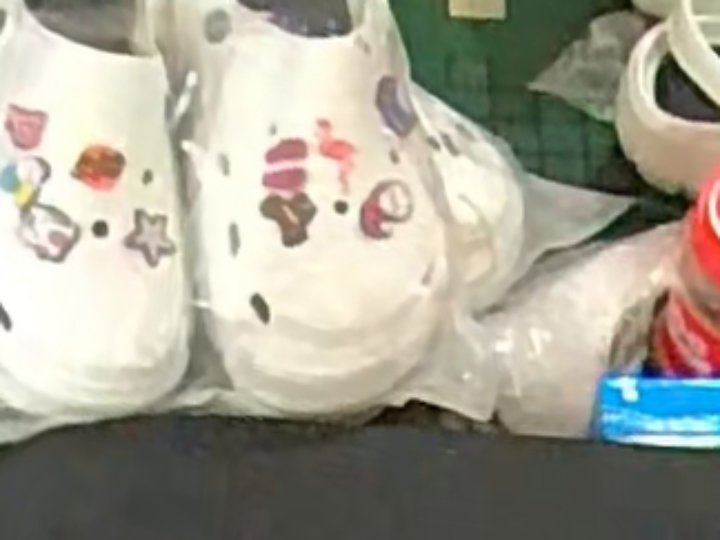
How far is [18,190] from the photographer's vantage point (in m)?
0.640

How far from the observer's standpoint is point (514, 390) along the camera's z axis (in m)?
0.703

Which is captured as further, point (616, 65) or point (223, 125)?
point (616, 65)

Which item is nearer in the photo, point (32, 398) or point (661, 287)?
point (32, 398)

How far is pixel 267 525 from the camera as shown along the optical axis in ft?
2.121

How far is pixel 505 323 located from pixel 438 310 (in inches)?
2.95

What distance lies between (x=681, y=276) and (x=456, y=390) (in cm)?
14.5

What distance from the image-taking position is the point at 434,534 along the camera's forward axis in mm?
645

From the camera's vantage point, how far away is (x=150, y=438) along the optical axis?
0.657 meters

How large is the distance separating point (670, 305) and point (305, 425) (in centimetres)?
21.4

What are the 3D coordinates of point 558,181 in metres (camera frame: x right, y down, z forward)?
(0.119, -0.053, 0.869)

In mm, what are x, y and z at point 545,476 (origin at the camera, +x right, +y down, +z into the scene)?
(83, 92, 653)

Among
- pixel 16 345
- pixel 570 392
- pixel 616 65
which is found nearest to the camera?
pixel 16 345

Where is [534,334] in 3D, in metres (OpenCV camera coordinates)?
(0.086, 0.032, 0.715)

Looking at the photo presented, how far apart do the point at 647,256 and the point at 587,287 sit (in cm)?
3.8

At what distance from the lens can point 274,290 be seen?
644mm

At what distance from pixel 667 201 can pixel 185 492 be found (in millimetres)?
358

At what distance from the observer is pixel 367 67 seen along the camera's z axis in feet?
2.133

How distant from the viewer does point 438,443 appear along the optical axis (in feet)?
2.184

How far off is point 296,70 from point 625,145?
27.3 centimetres

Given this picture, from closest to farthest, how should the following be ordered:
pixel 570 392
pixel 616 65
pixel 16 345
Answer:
pixel 16 345 < pixel 570 392 < pixel 616 65

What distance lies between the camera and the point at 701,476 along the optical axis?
2.117 ft

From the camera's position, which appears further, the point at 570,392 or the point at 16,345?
the point at 570,392
